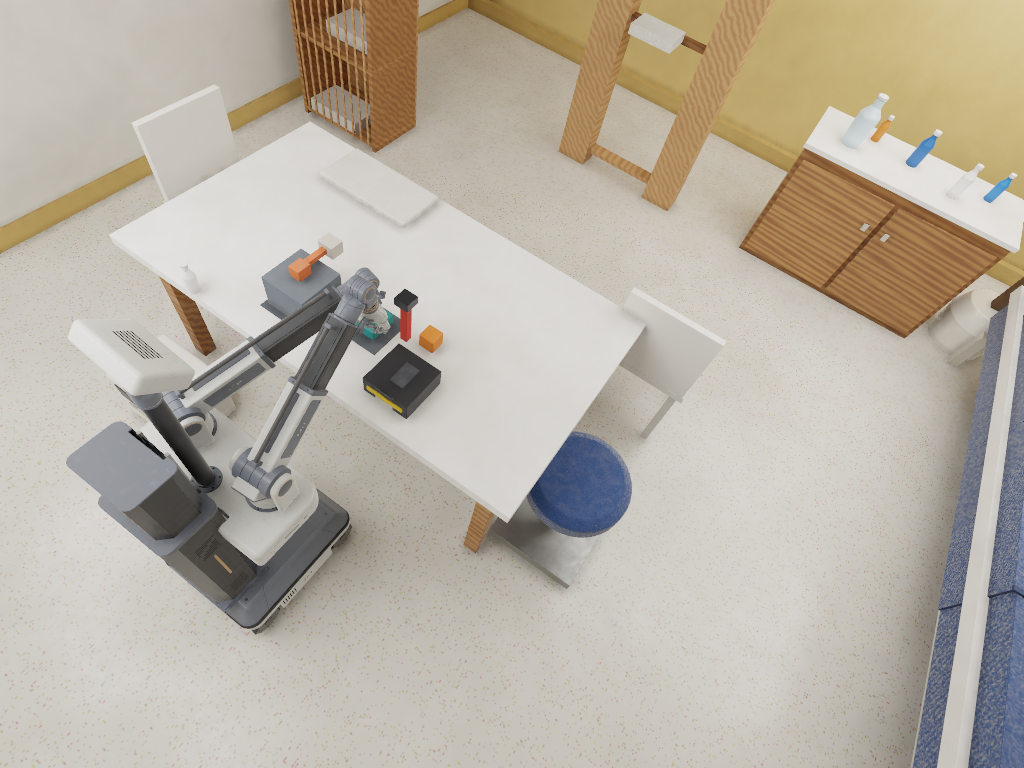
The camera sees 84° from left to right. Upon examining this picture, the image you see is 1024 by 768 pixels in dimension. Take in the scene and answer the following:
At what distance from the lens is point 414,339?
2250 mm

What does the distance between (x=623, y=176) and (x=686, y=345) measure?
234.3 cm

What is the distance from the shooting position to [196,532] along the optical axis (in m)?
1.615

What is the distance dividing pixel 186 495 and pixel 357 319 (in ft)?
2.136

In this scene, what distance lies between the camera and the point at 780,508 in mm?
3004

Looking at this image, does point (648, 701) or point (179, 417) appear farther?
point (648, 701)

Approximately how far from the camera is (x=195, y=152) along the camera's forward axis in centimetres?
278.1

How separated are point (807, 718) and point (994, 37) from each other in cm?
413.5

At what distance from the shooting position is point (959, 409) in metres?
3.591

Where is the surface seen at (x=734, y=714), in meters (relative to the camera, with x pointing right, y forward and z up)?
(0.948, 2.432, -1.408)

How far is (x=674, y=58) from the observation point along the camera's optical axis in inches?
183.60

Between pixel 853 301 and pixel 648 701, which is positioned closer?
pixel 648 701

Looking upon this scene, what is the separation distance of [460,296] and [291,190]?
0.944 meters

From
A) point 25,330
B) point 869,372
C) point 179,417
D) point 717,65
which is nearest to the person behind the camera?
point 179,417

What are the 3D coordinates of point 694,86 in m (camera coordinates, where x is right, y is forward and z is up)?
(1.117, 3.495, 1.821)

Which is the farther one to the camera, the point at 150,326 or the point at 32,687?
the point at 150,326

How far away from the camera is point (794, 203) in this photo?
11.941ft

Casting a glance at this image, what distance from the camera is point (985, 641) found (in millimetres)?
2145

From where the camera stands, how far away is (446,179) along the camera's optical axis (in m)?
3.973

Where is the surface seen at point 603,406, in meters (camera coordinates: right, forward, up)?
(0.508, 3.168, -0.125)

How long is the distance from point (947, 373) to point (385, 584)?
3754 millimetres

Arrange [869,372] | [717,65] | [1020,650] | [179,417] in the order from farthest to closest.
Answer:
[869,372], [717,65], [1020,650], [179,417]

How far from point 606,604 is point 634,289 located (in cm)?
141.5
